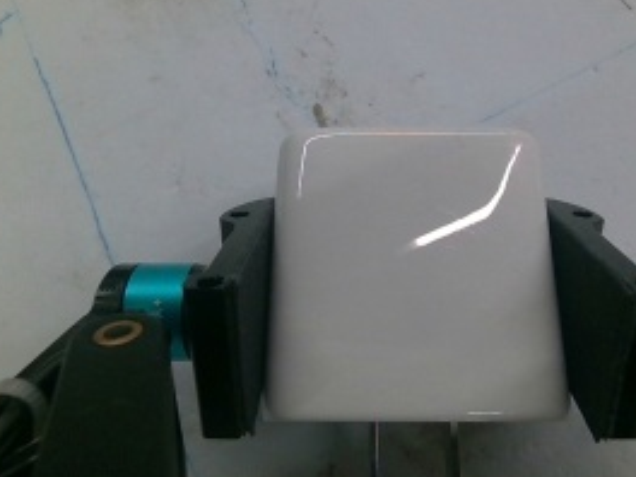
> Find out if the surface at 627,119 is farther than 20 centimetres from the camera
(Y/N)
N
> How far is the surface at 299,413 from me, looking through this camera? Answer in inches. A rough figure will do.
It's about 3 inches away.
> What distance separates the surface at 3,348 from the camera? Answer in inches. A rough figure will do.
About 5 inches from the camera.
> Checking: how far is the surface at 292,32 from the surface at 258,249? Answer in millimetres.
Around 84 millimetres.
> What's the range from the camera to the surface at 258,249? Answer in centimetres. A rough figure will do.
I'd say 8 centimetres.
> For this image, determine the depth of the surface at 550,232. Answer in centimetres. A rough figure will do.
The depth is 8 centimetres.
